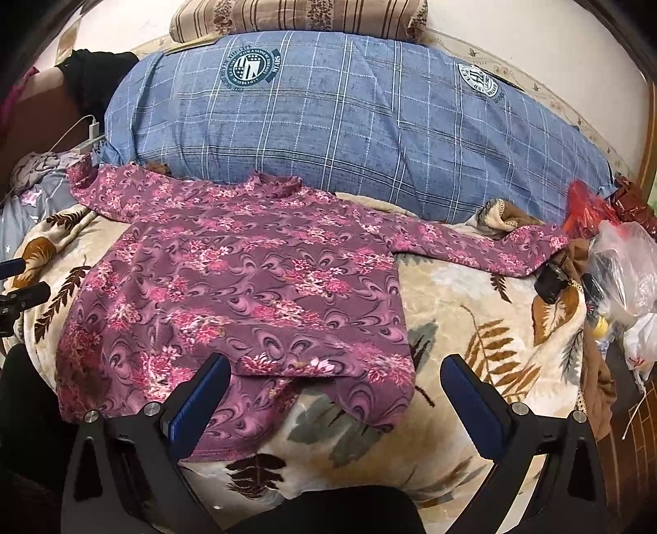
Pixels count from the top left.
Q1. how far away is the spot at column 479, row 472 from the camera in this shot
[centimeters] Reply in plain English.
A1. In camera coordinates, the spot at column 479, row 472 has a depth of 16.2 centimeters.

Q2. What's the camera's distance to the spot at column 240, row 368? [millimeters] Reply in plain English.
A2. The spot at column 240, row 368 has a depth from the camera of 167 millimeters.

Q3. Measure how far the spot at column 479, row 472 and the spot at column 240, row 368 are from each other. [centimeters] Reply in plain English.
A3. The distance from the spot at column 479, row 472 to the spot at column 240, row 368 is 24.6 centimeters.

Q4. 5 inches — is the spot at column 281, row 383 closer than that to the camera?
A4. No

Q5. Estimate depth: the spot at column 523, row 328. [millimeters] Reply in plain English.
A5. The distance from the camera to the spot at column 523, row 328 is 279 millimeters.

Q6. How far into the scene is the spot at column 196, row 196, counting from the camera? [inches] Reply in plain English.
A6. The z-distance from the camera to the spot at column 196, row 196 is 17.6 inches.

